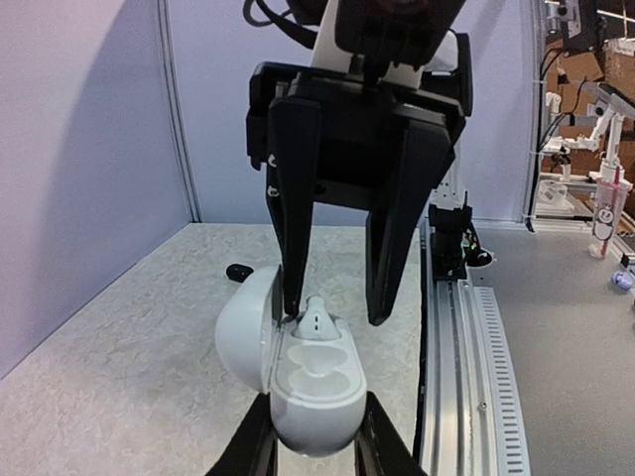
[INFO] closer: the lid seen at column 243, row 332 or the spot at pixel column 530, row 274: the lid seen at column 243, row 332
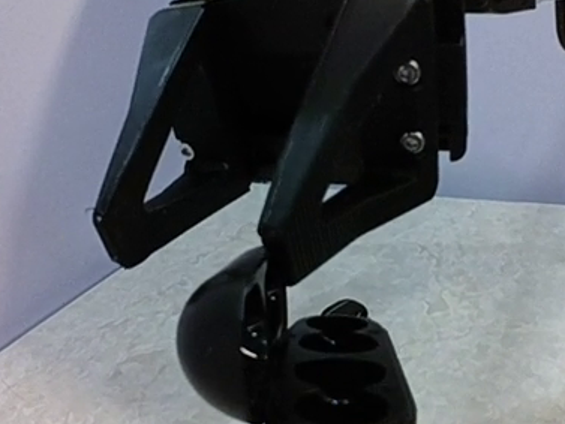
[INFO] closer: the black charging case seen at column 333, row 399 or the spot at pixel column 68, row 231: the black charging case seen at column 333, row 399
